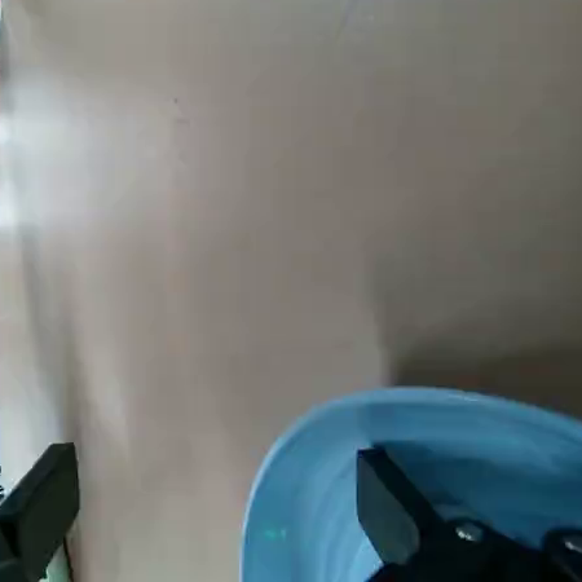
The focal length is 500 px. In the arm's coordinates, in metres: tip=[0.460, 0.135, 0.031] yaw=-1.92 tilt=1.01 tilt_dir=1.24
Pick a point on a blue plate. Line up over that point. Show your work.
Blue plate: at (515, 466)
Going straight down, the gripper lands at: (318, 420)
Gap right in the picture ≈ 0.071 m
Gap up in the picture ≈ 0.016 m (measured parallel to the ground, though from here the point appears below the landing spot)
Picture right, in the arm's axes = (cos(yaw), sin(yaw)) = (cos(-1.92), sin(-1.92)) = (-0.342, -0.940)
Picture up, in the arm's axes = (-sin(yaw), cos(yaw)) = (0.940, -0.342)
Move = gap right * picture right + gap up * picture up = 0.071 * (-0.342, -0.940) + 0.016 * (0.940, -0.342) = (-0.009, -0.072) m
Goal = tip + move = (0.460, 0.135) + (-0.009, -0.072) = (0.451, 0.063) m
Length of the move = sqrt((-0.009)^2 + (-0.072)^2) = 0.073 m
Lined up to begin with (within 0.02 m)? 0.073 >= 0.02, so no
